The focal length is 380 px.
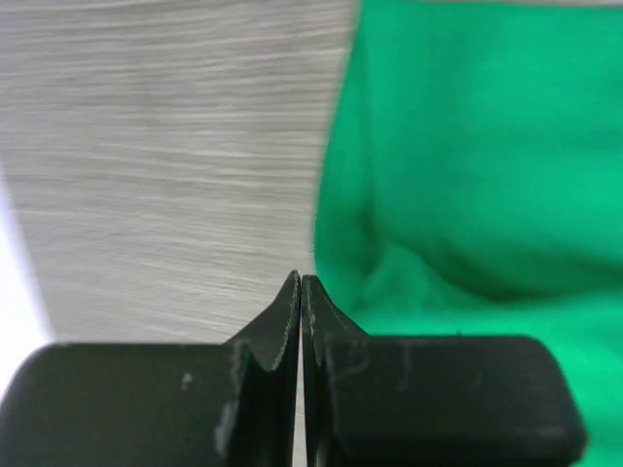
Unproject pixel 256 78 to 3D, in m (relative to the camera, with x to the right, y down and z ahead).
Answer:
(-0.022, -0.062, 0.151)

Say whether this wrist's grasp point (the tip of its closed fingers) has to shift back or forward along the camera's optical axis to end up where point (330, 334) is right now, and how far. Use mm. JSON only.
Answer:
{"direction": "back", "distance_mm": 63}

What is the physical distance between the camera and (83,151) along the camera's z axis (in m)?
0.192

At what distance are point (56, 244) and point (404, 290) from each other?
0.658 feet

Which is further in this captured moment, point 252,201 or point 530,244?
point 252,201

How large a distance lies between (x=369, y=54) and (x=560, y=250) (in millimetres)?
96

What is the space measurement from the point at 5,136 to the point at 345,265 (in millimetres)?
197

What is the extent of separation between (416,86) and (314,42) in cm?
4.1

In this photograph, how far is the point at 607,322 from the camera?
0.445 ft

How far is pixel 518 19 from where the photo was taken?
116mm

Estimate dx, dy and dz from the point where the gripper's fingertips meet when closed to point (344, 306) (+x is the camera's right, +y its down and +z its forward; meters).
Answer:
(0.017, 0.013, 0.020)

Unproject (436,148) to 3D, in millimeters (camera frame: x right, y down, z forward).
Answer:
(44, -31, 136)

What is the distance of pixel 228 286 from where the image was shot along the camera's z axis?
19.4cm

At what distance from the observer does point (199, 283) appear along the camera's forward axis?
0.653 ft

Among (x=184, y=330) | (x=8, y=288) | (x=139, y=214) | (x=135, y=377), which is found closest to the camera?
(x=135, y=377)

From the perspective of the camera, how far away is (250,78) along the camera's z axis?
0.152 m

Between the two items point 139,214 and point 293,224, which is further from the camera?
point 139,214

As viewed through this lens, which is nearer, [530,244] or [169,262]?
[530,244]

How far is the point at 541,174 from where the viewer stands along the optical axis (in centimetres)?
12.8

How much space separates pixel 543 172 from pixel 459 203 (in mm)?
28

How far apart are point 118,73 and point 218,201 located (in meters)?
0.072

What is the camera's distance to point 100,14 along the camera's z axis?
0.531ft

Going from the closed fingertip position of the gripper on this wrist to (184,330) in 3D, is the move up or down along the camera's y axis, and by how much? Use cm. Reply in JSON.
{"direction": "down", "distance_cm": 3.5}

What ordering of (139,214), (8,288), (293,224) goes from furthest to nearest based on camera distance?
(8,288) > (139,214) > (293,224)

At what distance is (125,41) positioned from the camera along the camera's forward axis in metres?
0.163

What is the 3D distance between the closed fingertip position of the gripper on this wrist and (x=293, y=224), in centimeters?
3.1

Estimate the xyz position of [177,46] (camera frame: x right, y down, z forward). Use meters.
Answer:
(-0.056, -0.078, 0.156)
